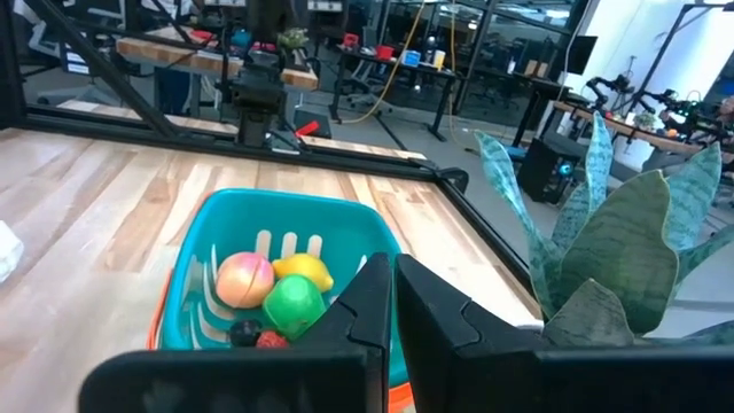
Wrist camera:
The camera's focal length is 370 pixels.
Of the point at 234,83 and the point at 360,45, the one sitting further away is the point at 360,45.
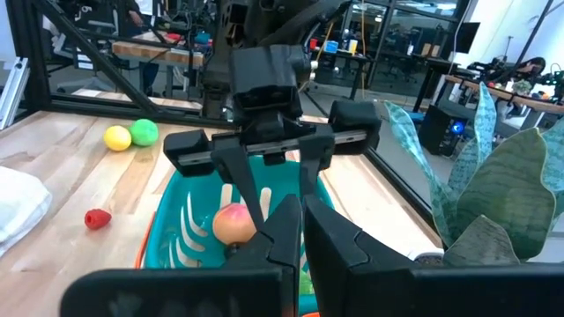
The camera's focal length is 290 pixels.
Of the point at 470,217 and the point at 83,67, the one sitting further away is the point at 83,67.
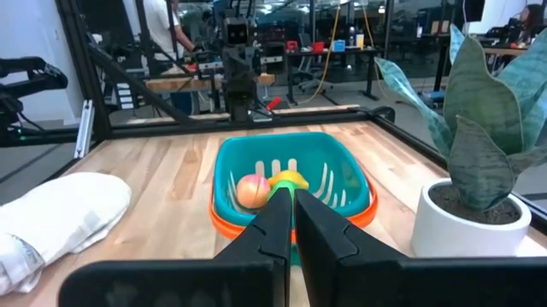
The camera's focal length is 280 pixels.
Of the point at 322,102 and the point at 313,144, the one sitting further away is the point at 322,102.
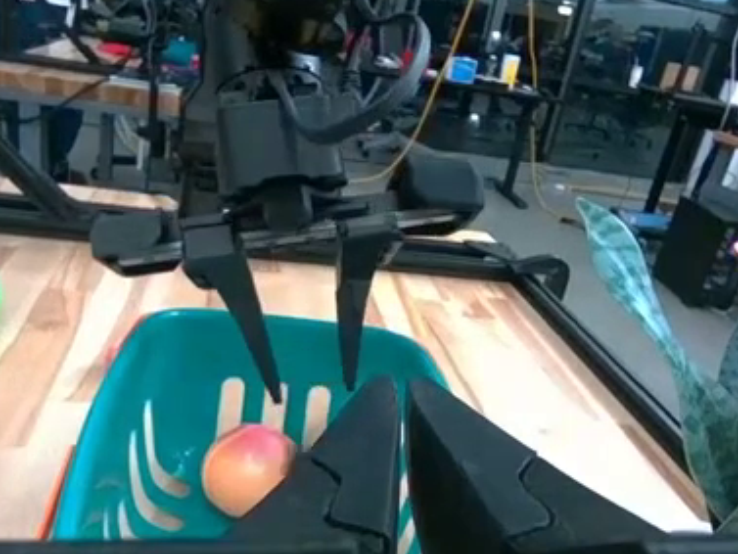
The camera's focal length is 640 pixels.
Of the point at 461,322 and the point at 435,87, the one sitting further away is the point at 435,87.
